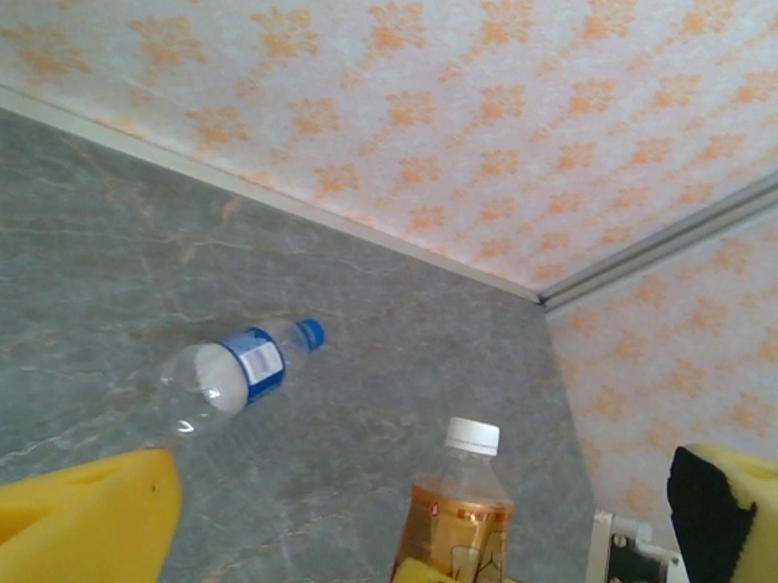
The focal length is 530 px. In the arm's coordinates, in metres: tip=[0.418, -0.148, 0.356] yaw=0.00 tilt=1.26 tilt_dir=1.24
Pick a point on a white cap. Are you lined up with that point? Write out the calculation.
White cap: pixel (476, 437)
Going straight down, the gripper lands: below the image
Error right in the image ≈ 0.160 m
Error up in the image ≈ 0.084 m
Image right, in the arm's axes = (cos(yaw), sin(yaw)) = (cos(0.00), sin(0.00)) = (1.000, 0.000)
Image up, in the arm's axes = (-sin(yaw), cos(yaw)) = (0.000, 1.000)
Move = error right * image right + error up * image up = 0.160 * (1.000, 0.000) + 0.084 * (0.000, 1.000) = (0.160, 0.084) m
New position = tip + move = (0.418, -0.148) + (0.160, 0.084) = (0.578, -0.064) m
Distance to move = sqrt(0.160^2 + 0.084^2) = 0.181 m
Lined up (within 0.02 m)? 0.181 >= 0.02, so no
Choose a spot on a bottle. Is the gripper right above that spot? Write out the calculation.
Bottle: pixel (455, 529)
Going straight down, the gripper lands: below the image
Error right in the image ≈ 0.154 m
Error up in the image ≈ 0.037 m
Image right, in the arm's axes = (cos(yaw), sin(yaw)) = (cos(0.00), sin(0.00)) = (1.000, 0.000)
Image up, in the arm's axes = (-sin(yaw), cos(yaw)) = (0.000, 1.000)
Move = error right * image right + error up * image up = 0.154 * (1.000, 0.000) + 0.037 * (0.000, 1.000) = (0.154, 0.037) m
New position = tip + move = (0.418, -0.148) + (0.154, 0.037) = (0.572, -0.111) m
Distance to move = sqrt(0.154^2 + 0.037^2) = 0.158 m
Lined up (within 0.02 m)? 0.158 >= 0.02, so no
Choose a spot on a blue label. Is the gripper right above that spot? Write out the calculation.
Blue label: pixel (256, 353)
Going straight down, the gripper lands: below the image
Error right in the image ≈ 0.096 m
Error up in the image ≈ 0.177 m
Image right, in the arm's axes = (cos(yaw), sin(yaw)) = (cos(0.00), sin(0.00)) = (1.000, 0.000)
Image up, in the arm's axes = (-sin(yaw), cos(yaw)) = (0.000, 1.000)
Move = error right * image right + error up * image up = 0.096 * (1.000, 0.000) + 0.177 * (0.000, 1.000) = (0.096, 0.177) m
New position = tip + move = (0.418, -0.148) + (0.096, 0.177) = (0.514, 0.029) m
Distance to move = sqrt(0.096^2 + 0.177^2) = 0.201 m
Lined up (within 0.02 m)? 0.201 >= 0.02, so no
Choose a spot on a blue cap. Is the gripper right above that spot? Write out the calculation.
Blue cap: pixel (310, 329)
Going straight down, the gripper lands: below the image
Error right in the image ≈ 0.151 m
Error up in the image ≈ 0.232 m
Image right, in the arm's axes = (cos(yaw), sin(yaw)) = (cos(0.00), sin(0.00)) = (1.000, 0.000)
Image up, in the arm's axes = (-sin(yaw), cos(yaw)) = (0.000, 1.000)
Move = error right * image right + error up * image up = 0.151 * (1.000, 0.000) + 0.232 * (0.000, 1.000) = (0.151, 0.232) m
New position = tip + move = (0.418, -0.148) + (0.151, 0.232) = (0.569, 0.084) m
Distance to move = sqrt(0.151^2 + 0.232^2) = 0.277 m
Lined up (within 0.02 m)? 0.277 >= 0.02, so no
